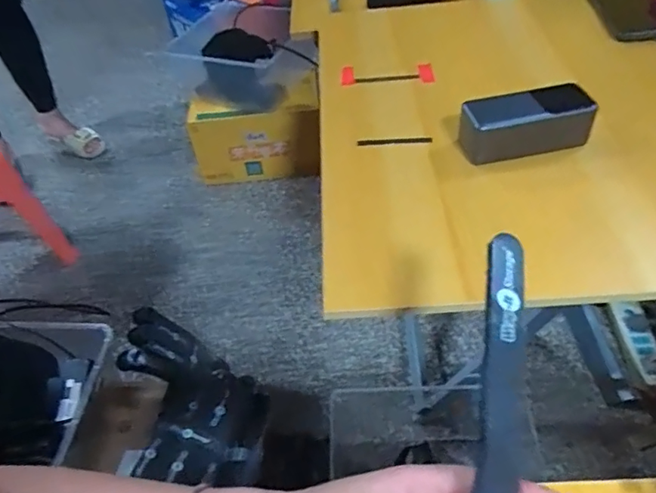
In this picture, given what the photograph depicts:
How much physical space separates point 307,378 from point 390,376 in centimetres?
16.0

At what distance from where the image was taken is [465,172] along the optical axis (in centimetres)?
57.7

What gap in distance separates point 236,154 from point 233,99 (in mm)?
169

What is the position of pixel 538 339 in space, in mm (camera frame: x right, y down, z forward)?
(422, 187, 1043)

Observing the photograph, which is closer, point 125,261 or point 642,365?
point 642,365

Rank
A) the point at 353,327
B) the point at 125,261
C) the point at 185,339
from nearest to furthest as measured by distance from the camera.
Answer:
the point at 185,339
the point at 353,327
the point at 125,261

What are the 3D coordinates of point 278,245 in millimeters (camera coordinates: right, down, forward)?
(-122, -3, 1282)

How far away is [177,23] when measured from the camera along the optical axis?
225.7 cm

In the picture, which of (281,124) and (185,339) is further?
(281,124)

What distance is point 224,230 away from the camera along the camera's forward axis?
135.4cm

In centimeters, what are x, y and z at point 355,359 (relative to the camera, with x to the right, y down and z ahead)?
(5.5, 22.5, 103.7)

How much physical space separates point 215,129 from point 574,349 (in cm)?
98.4

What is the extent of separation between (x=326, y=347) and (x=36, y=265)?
2.939ft

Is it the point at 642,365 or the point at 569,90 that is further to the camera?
the point at 642,365

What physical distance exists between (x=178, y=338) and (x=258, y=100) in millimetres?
829

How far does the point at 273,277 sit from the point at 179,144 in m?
0.75

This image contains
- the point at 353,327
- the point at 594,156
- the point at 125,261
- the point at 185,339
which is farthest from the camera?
the point at 125,261

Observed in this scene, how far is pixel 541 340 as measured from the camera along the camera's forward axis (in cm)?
104.5

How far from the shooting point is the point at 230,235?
1.33 m

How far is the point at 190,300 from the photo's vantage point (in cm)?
120.8

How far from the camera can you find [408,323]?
3.404 ft

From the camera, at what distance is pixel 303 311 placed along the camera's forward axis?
112.6 cm

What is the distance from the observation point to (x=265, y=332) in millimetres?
1107
